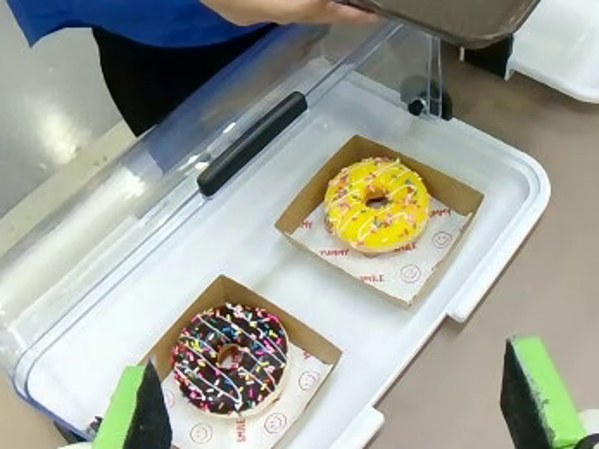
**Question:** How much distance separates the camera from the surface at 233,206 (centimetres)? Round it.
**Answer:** 59 centimetres

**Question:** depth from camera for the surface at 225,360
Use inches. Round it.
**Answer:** 19 inches

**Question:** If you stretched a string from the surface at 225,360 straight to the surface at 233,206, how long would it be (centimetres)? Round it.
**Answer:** 17 centimetres

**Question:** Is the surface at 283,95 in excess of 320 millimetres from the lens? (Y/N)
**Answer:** Y

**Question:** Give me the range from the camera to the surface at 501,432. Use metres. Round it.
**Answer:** 0.45 metres

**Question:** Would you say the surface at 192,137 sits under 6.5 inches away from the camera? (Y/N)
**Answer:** N

